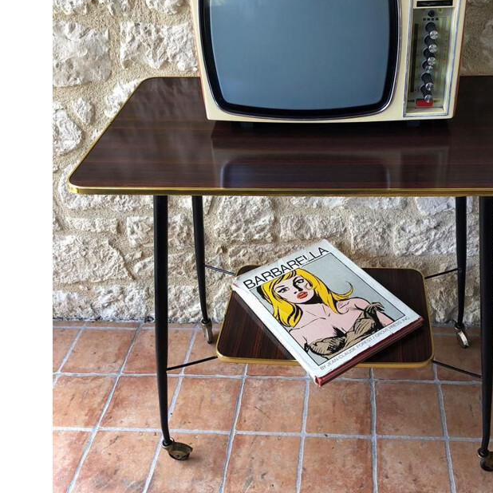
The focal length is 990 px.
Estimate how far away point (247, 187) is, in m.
1.348
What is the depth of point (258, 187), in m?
1.347
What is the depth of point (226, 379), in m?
1.882
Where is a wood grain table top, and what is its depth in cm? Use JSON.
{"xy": [324, 152], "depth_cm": 143.6}
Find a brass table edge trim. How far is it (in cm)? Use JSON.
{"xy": [322, 192], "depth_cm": 134.7}
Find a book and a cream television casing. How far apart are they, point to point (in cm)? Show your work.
Book: at (325, 309), depth: about 166.7 cm
Cream television casing: at (409, 2), depth: about 138.5 cm
Offset across the image: about 48.1 cm
Depth offset = 166.7 - 138.5 = 28.2 cm
Total distance = sqrt(offset across the image^2 + depth offset^2) = sqrt(48.1^2 + 28.2^2) = 55.8 cm
